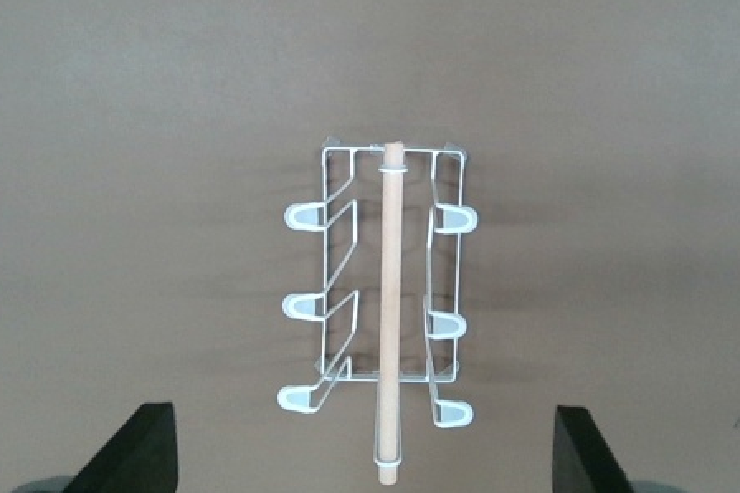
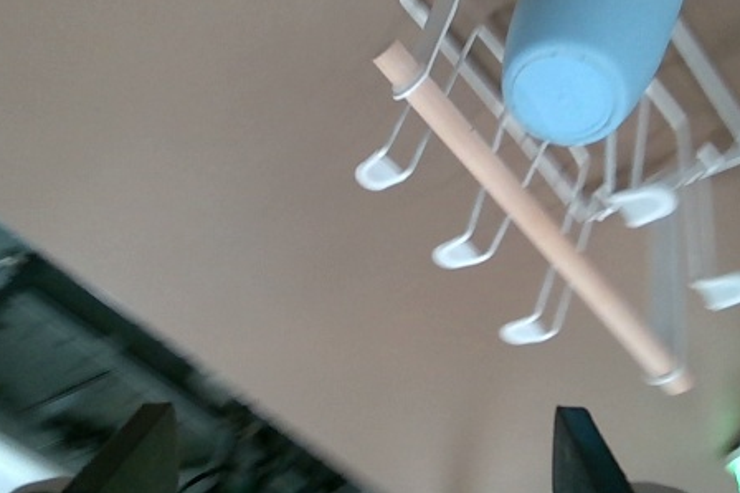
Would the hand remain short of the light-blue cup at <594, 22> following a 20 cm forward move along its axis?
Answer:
no
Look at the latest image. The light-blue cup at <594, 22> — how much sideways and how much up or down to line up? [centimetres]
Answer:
right by 8.4 cm; up by 12.5 cm
